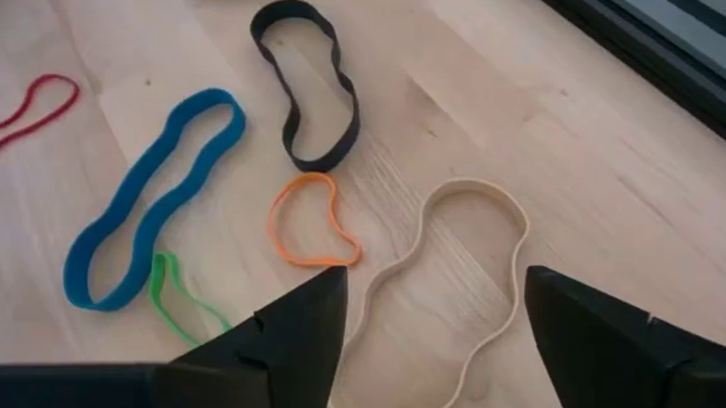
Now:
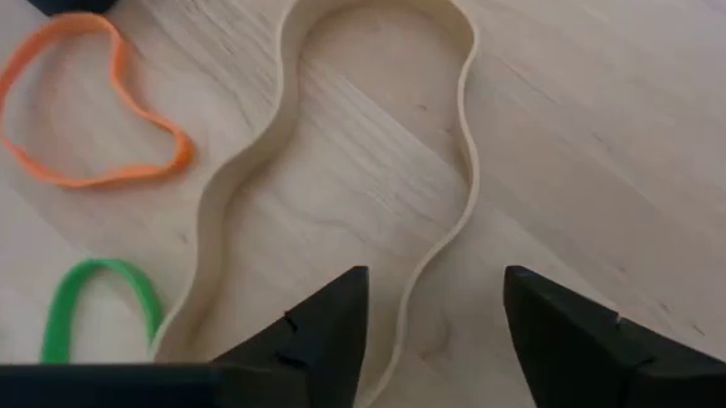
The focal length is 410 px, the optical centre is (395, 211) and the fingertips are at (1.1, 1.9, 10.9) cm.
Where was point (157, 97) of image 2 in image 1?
[348, 223]
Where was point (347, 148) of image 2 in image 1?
[447, 272]
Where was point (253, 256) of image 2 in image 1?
[385, 323]
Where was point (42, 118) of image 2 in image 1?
[286, 224]
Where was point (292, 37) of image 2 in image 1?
[428, 205]
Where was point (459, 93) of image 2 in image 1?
[514, 254]
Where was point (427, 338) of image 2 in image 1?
[477, 390]
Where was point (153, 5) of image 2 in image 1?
[355, 173]
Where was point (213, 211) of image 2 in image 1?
[371, 294]
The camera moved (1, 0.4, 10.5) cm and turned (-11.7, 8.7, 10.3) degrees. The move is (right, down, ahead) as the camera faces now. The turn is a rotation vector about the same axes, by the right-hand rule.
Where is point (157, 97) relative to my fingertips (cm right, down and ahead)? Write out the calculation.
In image 1: (348, 223)
Lens distortion: small
Without the rotation = (348, 223) rotated by (11.7, -8.7, -10.3) degrees = (278, 152)
Disparity in x = 278 - 157 = 121 px
Pixels from centre = 278 - 395 = -117 px
Depth = (focal length × move right - pixels from centre × move ahead) / disparity = (410 × 1 - (-117) × 10.5) / 121 = (410 - (-1228.5)) / 121 = 1638.5 / 121 = 13.5 cm
Right of the camera = (x - centre x) × depth / focal length = (157 - 395) × 13.5 / 410 = -7.8 cm
Down from the camera = (y - centre y) × depth / focal length = (97 - 211) × 13.5 / 410 = -3.8 cm
From the fingertips = (right, down, depth) - fingertips = (-7.8, -3.8, 13.5) - (1.1, 1.9, 10.9) = (-8.9, -5.7, 2.6) cm
Is that point where the fingertips would close? no
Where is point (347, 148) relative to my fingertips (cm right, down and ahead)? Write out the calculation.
In image 1: (447, 272)
Lens distortion: small
Without the rotation = (447, 272) rotated by (11.7, -8.7, -10.3) degrees = (387, 183)
Disparity in x = 387 - 347 = 40 px
Pixels from centre = 387 - 395 = -8 px
Depth = (focal length × move right - pixels from centre × move ahead) / disparity = (410 × 1 - (-8) × 10.5) / 40 = (410 - (-84)) / 40 = 494 / 40 = 12.3 cm
Right of the camera = (x - centre x) × depth / focal length = (347 - 395) × 12.3 / 410 = -1.4 cm
Down from the camera = (y - centre y) × depth / focal length = (148 - 211) × 12.3 / 410 = -1.9 cm
From the fingertips = (right, down, depth) - fingertips = (-1.4, -1.9, 12.3) - (1.1, 1.9, 10.9) = (-2.5, -3.8, 1.4) cm
Is that point where the fingertips would close? no
